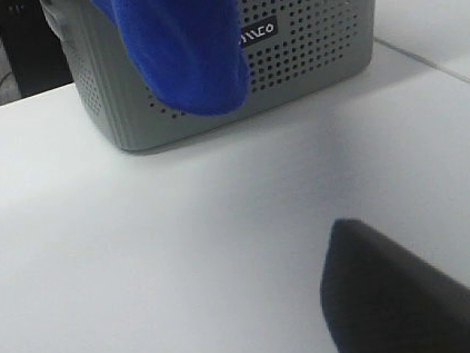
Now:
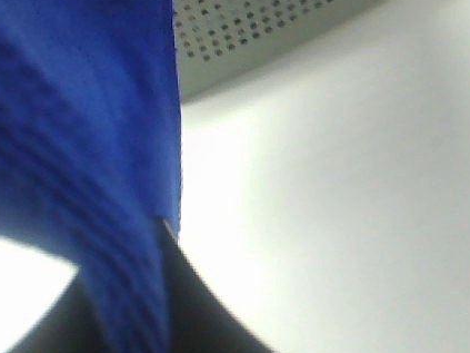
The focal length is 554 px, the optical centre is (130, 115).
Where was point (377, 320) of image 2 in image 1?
[284, 282]
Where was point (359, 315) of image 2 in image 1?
[272, 280]
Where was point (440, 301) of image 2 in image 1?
hidden
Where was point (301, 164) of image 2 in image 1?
[236, 193]
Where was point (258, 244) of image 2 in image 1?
[203, 240]
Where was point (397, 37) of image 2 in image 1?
[306, 122]
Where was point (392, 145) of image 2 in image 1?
[300, 184]
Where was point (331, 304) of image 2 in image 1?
[253, 274]
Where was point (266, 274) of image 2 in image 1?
[208, 258]
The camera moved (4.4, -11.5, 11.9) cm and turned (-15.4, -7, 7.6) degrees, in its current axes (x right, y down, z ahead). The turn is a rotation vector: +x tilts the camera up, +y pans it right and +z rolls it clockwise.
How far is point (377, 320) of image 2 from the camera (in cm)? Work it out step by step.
Same point in image 1: (284, 282)
Lens distortion: small
Corrected for the turn = (284, 282) rotated by (15.4, 7, -7.6) degrees = (364, 106)
Parallax in y = 106 - 320 = -214 px
Pixels from centre = 106 - 115 = -9 px
Depth = (focal length · move down - pixels from centre · move ahead) / parallax = (554 · (-11.5) - (-9) · 11.9) / (-214) = (-6371 - (-107.1)) / (-214) = -6263.9 / (-214) = 29.3 cm
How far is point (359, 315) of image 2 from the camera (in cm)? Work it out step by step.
Same point in image 1: (272, 280)
Lens distortion: small
Corrected for the turn = (272, 280) rotated by (15.4, 7, -7.6) degrees = (351, 106)
Parallax in y = 106 - 315 = -209 px
Pixels from centre = 106 - 115 = -9 px
Depth = (focal length · move down - pixels from centre · move ahead) / parallax = (554 · (-11.5) - (-9) · 11.9) / (-209) = (-6371 - (-107.1)) / (-209) = -6263.9 / (-209) = 30.0 cm
